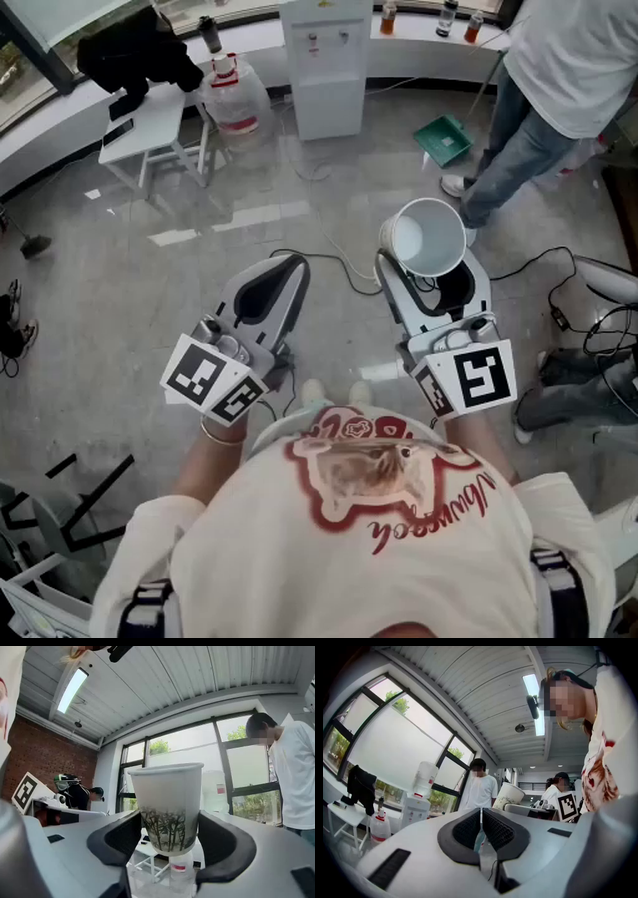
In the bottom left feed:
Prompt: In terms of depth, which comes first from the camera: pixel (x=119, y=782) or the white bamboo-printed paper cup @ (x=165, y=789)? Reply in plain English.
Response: Comparing pixel (x=119, y=782) and the white bamboo-printed paper cup @ (x=165, y=789), the smaller distance from the camera belongs to the white bamboo-printed paper cup @ (x=165, y=789).

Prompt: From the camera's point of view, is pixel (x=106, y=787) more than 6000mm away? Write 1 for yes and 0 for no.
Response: 0

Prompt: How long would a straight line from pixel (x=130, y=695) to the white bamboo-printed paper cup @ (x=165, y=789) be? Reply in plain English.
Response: Going straight from pixel (x=130, y=695) to the white bamboo-printed paper cup @ (x=165, y=789) covers 225.5cm.

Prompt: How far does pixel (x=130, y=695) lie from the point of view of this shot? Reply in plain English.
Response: In this image, the depth of pixel (x=130, y=695) is roughly 162.5cm.

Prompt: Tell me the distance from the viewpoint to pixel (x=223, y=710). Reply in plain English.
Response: Relative to the camera, pixel (x=223, y=710) sits at a depth of 138.6cm.

